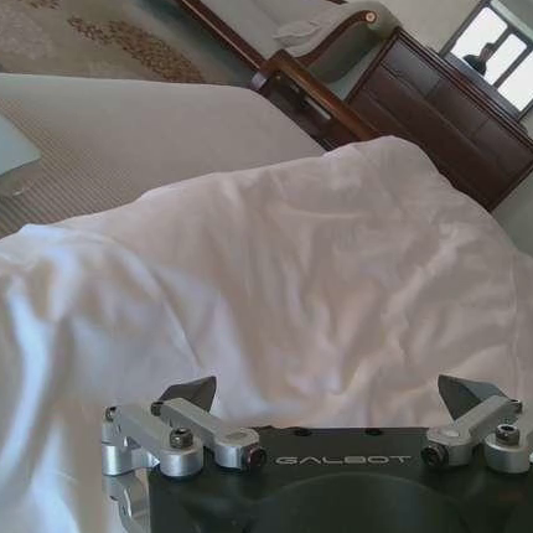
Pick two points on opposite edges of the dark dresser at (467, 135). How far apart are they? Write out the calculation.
Real size ≈ 112.3 cm
Edge pixels: (371, 65), (524, 177)
Size in pixels = √((524 - 371)² + (177 - 65)²) = 190 px
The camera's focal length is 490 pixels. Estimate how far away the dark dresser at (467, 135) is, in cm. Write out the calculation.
Depth = focal length × real size / size in pixels = 490 × 112.3 / 190 = 289.6 cm
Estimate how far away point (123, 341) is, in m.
0.305
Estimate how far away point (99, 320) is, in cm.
29.4
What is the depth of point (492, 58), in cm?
308.8
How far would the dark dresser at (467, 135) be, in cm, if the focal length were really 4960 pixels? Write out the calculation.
Depth = focal length × real size / size in pixels = 4960 × 112.3 / 190 = 2931.6 cm
